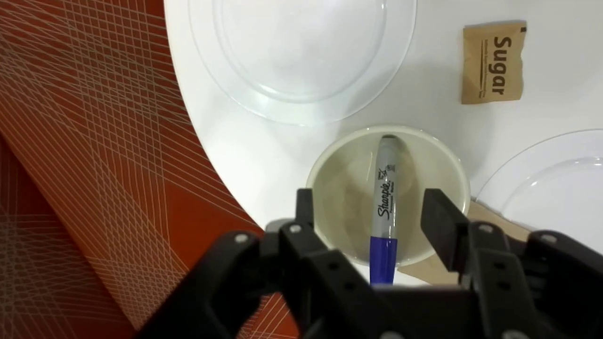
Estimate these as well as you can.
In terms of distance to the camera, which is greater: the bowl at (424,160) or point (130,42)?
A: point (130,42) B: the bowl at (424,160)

A

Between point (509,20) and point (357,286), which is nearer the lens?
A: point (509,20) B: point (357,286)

B

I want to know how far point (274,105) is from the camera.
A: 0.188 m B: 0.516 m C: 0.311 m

C

